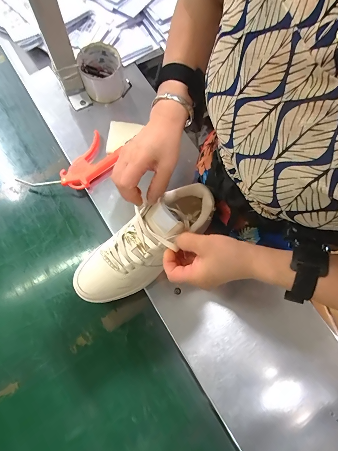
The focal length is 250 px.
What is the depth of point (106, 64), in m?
0.493
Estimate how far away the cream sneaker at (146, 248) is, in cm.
39.8
